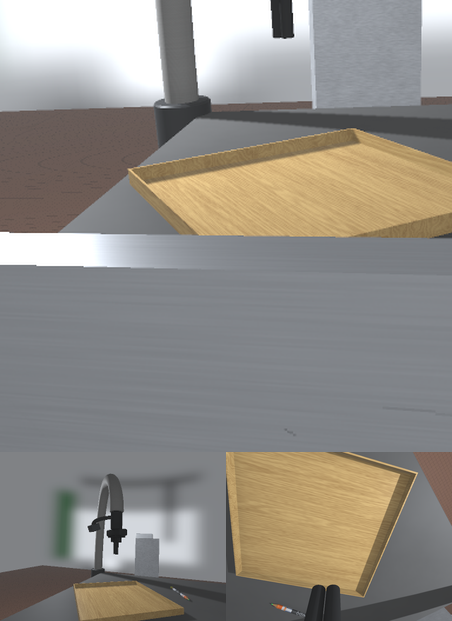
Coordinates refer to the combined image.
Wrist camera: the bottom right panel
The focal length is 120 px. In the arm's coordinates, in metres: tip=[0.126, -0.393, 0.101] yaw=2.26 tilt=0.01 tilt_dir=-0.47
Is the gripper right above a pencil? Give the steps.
Pencil: pixel (289, 610)
Spot straight below the gripper: (332, 534)
Gap right in the image ~ -0.120 m
Gap up in the image ~ -0.220 m
Image right, in the arm's axes = (cos(yaw), sin(yaw)) = (cos(2.26), sin(2.26)) = (-0.636, 0.772)
Image up, in the arm's axes = (-sin(yaw), cos(yaw)) = (-0.772, -0.636)
Move = gap right * image right + gap up * image up = -0.120 * (-0.636, 0.772) + (-0.220) * (-0.772, -0.636) = (0.246, 0.047) m
New position = tip + move = (0.126, -0.393) + (0.246, 0.047) = (0.372, -0.346) m
Length of the move = sqrt(0.246**2 + 0.047**2) = 0.250 m
Lined up (within 0.02 m)? 0.250 >= 0.02, so no
